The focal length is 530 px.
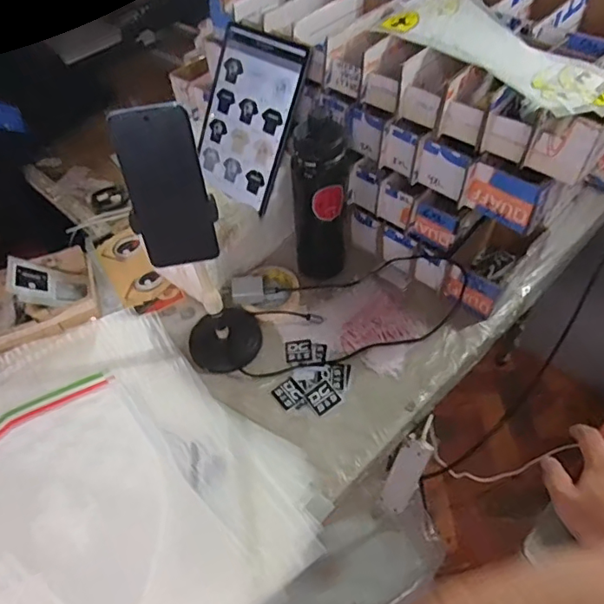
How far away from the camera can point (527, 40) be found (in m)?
0.696

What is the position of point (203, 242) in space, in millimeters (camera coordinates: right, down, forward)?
(-107, -64, 577)

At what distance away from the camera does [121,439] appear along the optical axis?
695 mm

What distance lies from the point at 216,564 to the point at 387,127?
592 mm

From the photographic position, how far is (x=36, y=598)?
585mm

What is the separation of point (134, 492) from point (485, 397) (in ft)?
3.904

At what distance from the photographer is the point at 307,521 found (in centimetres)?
63.0

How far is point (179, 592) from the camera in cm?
58.6

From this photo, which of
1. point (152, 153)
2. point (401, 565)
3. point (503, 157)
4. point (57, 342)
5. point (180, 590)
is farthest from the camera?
point (401, 565)

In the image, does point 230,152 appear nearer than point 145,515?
No

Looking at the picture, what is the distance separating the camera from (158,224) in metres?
0.558

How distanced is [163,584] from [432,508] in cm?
95.3

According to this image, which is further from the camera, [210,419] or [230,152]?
[230,152]

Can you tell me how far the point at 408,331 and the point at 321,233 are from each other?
0.198 m

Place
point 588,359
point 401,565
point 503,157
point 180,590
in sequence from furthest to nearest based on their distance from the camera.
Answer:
point 588,359 > point 401,565 > point 503,157 > point 180,590

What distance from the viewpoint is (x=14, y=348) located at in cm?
81.0

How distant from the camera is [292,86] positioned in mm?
759

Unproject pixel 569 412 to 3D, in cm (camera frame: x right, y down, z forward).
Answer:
(78.6, 32.5, 156.2)

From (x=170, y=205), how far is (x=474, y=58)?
0.433 m

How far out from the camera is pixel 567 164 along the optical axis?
0.606 meters

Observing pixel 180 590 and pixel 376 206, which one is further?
pixel 376 206

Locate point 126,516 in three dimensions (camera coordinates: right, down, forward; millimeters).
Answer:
(-208, 255, 631)

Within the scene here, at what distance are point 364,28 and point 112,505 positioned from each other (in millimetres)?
702
